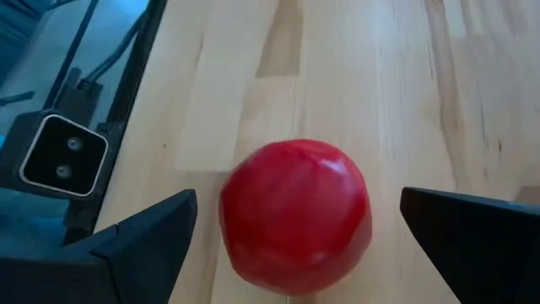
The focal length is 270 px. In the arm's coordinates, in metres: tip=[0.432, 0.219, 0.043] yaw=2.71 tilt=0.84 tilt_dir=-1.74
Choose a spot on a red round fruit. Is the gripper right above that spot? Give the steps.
Red round fruit: pixel (295, 214)
Going straight down, the gripper lands at: (301, 199)
Gap right in the picture ≈ -0.001 m
Gap up in the picture ≈ -0.008 m
Picture right, in the arm's axes = (cos(yaw), sin(yaw)) = (cos(2.71), sin(2.71)) = (-0.908, 0.418)
Picture up, in the arm's axes = (-sin(yaw), cos(yaw)) = (-0.418, -0.908)
Move = gap right × picture right + gap up × picture up = -0.001 × (-0.908, 0.418) + (-0.008) × (-0.418, -0.908) = (0.004, 0.007) m
Goal = tip + move = (0.432, 0.219) + (0.004, 0.007) = (0.436, 0.226) m
Distance to move = √(0.004² + 0.007²) = 0.008 m
Lined up (within 0.02 m)? 0.008 < 0.02, so yes
